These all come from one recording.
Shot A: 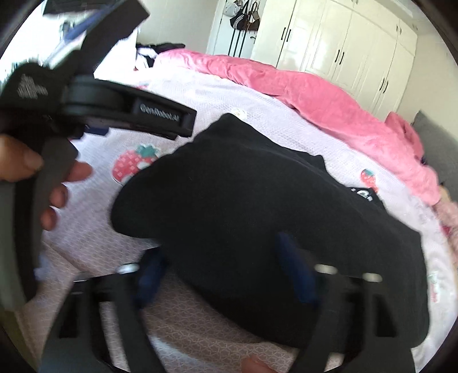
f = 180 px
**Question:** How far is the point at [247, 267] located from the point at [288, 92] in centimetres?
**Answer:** 54.1 centimetres.

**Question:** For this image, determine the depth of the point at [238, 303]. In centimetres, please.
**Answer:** 8.9 centimetres.

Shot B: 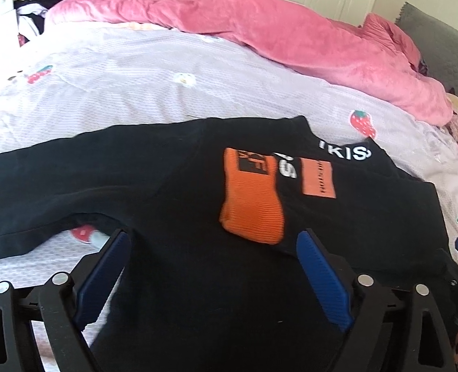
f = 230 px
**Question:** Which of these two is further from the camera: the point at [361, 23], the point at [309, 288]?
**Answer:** The point at [361, 23].

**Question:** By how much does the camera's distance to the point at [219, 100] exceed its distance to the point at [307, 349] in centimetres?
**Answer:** 17.2 centimetres.

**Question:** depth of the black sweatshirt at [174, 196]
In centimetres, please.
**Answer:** 17.7 centimetres.

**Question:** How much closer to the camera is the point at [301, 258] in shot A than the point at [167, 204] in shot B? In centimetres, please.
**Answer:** 8.9 centimetres.

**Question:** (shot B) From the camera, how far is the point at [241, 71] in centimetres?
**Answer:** 36.2 centimetres.

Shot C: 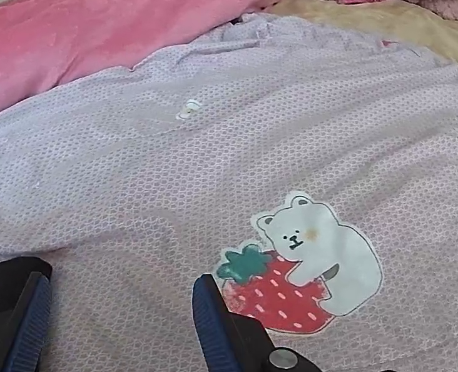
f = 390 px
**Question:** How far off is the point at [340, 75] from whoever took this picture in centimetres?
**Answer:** 36.1 centimetres.

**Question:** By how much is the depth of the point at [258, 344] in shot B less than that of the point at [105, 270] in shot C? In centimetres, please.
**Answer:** 9.2 centimetres.

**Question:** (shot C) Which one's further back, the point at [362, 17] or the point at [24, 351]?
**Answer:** The point at [362, 17].

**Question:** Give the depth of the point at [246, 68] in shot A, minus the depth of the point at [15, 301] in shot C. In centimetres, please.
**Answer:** 36.7 centimetres.

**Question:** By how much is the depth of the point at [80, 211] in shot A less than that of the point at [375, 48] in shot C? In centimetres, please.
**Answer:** 31.2 centimetres.

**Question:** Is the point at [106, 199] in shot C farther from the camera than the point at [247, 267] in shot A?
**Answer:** Yes.

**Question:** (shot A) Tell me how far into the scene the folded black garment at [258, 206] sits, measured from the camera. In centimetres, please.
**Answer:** 13.5 centimetres.

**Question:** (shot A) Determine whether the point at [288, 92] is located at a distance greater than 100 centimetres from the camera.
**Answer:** No.

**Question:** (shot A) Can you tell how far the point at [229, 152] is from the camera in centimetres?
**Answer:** 17.1 centimetres.

